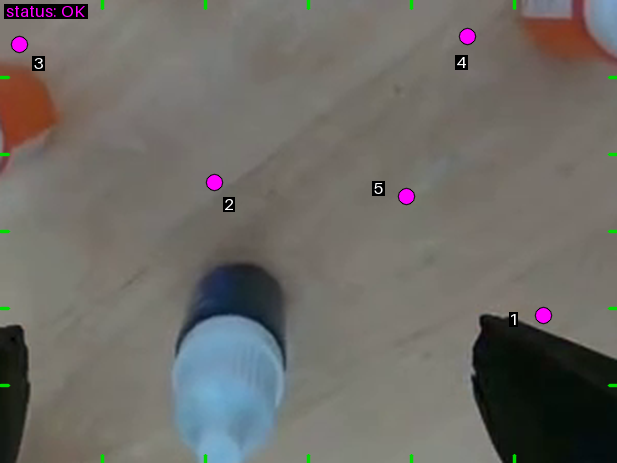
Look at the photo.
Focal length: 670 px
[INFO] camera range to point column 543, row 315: 139 millimeters
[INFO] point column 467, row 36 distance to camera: 120 millimeters
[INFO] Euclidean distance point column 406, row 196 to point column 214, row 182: 36 millimeters
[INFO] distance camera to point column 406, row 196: 130 millimeters
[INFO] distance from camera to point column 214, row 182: 128 millimeters
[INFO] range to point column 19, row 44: 117 millimeters
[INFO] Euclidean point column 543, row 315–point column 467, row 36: 56 millimeters
